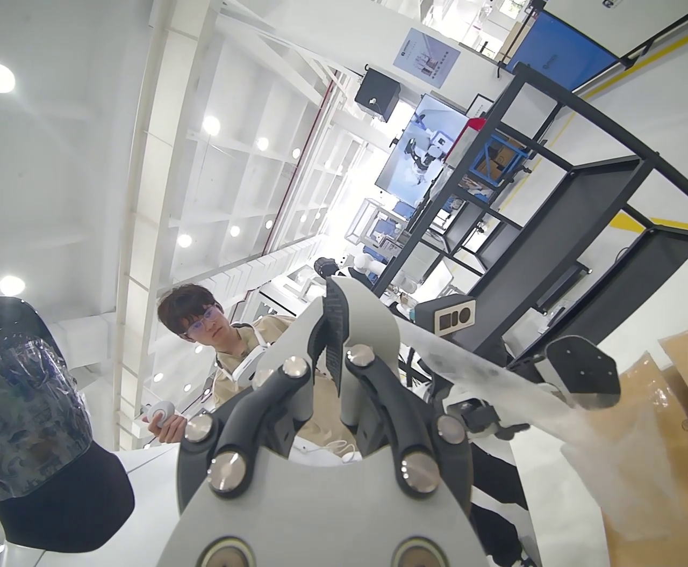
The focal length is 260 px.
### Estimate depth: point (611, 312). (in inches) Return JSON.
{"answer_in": 30.9}

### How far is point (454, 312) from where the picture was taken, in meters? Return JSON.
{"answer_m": 0.285}

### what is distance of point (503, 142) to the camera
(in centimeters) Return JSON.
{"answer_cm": 314.5}

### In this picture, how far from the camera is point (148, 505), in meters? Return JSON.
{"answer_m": 0.307}

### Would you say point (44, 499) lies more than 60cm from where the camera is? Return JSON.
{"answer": false}

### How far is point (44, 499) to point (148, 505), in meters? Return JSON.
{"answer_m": 0.106}

